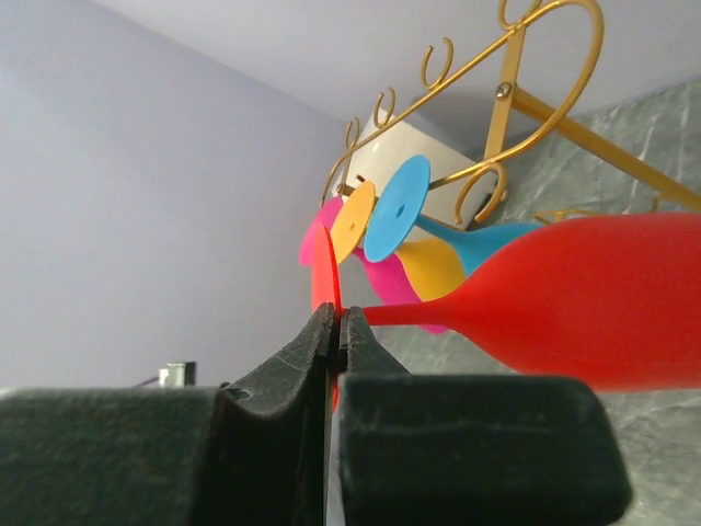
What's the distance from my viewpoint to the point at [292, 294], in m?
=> Somewhere near 0.915m.
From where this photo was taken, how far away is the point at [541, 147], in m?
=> I'd say 0.692m.
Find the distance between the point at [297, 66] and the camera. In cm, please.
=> Looks like 77.9cm.
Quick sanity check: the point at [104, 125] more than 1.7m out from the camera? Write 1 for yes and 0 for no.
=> 0
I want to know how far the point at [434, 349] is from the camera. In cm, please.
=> About 76.6cm.
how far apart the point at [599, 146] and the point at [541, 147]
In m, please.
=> Approximately 0.494m.
